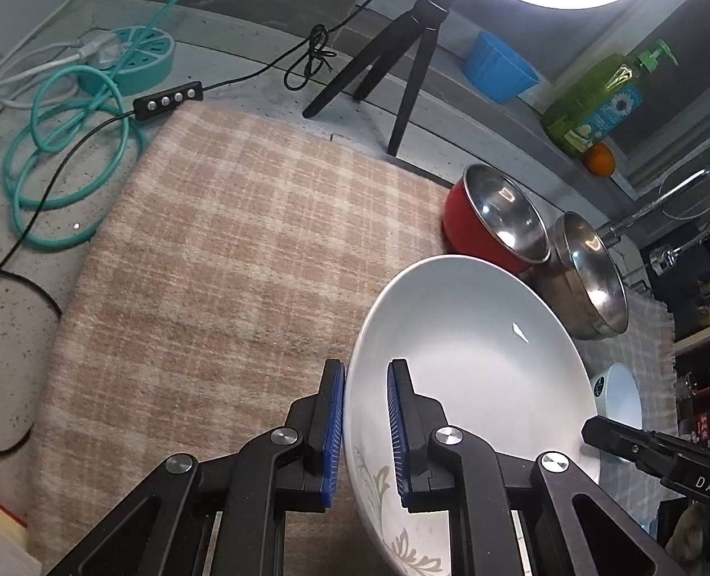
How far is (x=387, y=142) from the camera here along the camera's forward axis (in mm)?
387

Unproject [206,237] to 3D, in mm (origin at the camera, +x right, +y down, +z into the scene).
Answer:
(-96, -32, 207)

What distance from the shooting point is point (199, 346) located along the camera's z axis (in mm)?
182

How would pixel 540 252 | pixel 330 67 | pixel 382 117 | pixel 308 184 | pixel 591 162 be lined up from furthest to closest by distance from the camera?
1. pixel 591 162
2. pixel 382 117
3. pixel 330 67
4. pixel 540 252
5. pixel 308 184

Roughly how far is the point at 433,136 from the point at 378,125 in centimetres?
9.4

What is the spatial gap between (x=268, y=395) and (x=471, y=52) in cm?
48.4

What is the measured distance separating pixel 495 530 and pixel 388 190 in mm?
287

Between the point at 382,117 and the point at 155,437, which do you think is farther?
the point at 382,117

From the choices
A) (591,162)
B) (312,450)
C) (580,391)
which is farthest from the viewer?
(591,162)

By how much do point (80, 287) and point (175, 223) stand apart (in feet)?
0.25

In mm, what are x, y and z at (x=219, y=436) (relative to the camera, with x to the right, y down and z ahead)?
(-74, 81, 167)

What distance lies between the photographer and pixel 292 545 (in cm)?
15.5

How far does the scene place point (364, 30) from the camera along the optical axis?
1.107 feet

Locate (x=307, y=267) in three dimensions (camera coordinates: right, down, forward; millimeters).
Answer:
(-32, -14, 233)

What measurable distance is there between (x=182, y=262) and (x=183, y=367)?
0.209 ft

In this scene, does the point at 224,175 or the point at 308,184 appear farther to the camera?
the point at 308,184

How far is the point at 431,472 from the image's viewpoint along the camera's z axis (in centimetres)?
7.2

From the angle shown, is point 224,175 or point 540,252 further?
point 540,252

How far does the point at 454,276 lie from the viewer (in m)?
0.17

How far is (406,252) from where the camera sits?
0.28 metres

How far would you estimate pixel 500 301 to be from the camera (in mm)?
188

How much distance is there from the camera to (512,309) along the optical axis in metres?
0.19

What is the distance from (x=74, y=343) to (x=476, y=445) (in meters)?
0.20
